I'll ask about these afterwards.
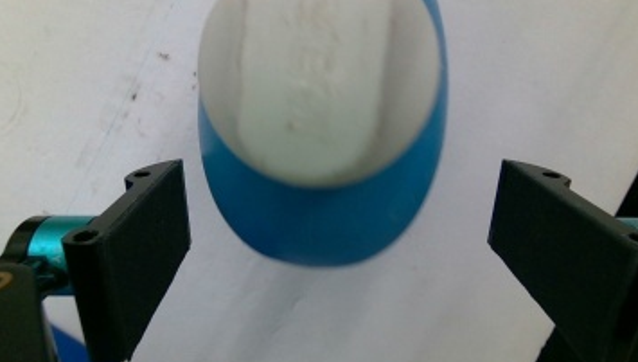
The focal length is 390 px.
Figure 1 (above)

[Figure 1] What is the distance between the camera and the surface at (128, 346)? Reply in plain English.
It's roughly 0.073 m from the lens.
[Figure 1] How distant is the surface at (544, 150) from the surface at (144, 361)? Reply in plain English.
Around 0.280 m, point to point.
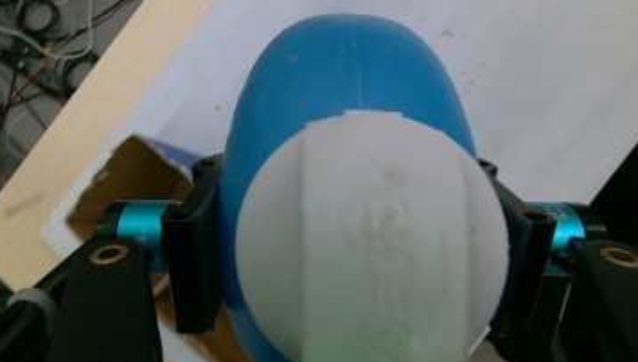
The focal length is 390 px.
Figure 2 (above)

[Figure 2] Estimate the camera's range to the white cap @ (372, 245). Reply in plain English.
It's 0.054 m away.
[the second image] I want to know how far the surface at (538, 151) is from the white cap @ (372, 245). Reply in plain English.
Around 0.467 m, point to point.
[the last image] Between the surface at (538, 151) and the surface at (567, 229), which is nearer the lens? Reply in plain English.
The surface at (567, 229), I think.
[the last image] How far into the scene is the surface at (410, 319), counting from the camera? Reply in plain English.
It's 0.053 m away.
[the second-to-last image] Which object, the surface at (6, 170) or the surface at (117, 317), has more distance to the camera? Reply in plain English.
The surface at (6, 170) is further.
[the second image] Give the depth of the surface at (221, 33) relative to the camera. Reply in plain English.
Estimated at 0.488 m.
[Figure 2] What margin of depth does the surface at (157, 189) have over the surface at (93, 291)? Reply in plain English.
About 0.391 m further away.
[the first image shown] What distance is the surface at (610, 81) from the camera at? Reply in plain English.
I'd say 0.237 m.
